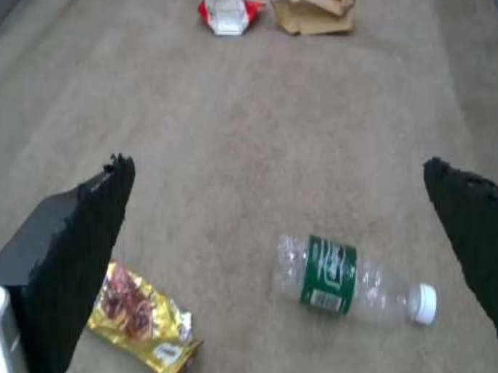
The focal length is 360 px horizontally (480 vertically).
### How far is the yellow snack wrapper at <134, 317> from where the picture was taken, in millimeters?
435 millimeters, roughly.

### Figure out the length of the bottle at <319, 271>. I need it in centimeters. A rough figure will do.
18 centimeters.

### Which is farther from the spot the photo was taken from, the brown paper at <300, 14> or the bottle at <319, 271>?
My answer is the brown paper.

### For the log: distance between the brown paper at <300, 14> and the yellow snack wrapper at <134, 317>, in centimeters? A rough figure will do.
They're about 57 centimeters apart.

